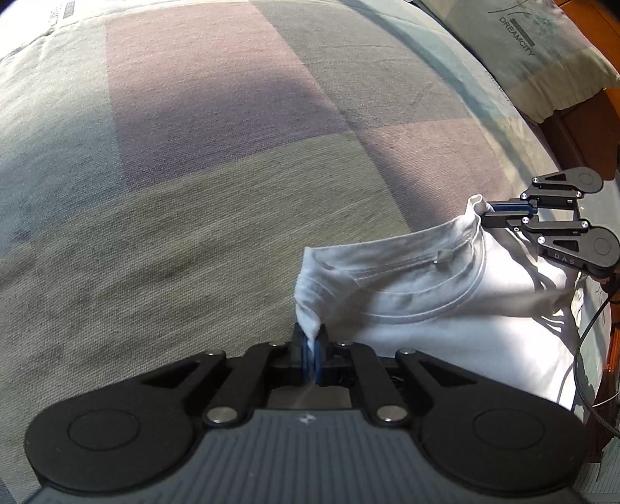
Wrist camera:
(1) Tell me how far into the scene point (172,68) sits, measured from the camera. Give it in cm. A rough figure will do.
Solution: 17 centimeters
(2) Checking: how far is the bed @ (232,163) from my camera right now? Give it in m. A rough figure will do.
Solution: 0.17 meters
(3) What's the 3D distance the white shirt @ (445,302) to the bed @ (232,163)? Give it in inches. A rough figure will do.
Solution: 7 inches
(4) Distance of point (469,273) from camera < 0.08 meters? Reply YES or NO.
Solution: NO
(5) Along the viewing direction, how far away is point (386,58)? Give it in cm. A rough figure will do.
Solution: 28 centimeters
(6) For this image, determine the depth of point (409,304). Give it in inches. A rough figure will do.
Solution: 7 inches
